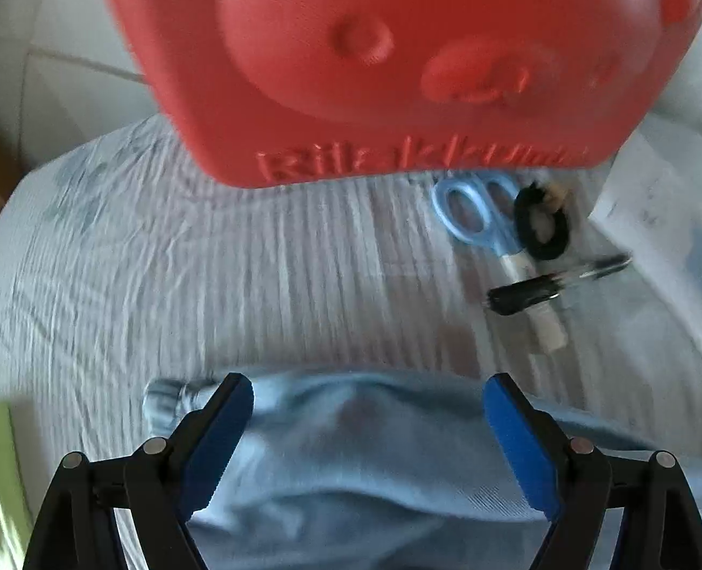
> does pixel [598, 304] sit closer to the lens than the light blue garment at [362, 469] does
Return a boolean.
false
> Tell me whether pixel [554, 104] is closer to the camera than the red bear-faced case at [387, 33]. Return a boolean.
false
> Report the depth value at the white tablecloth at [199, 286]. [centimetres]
17.1
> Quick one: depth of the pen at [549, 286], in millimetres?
161
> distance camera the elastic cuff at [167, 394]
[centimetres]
15.3
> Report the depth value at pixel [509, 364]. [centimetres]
15.3
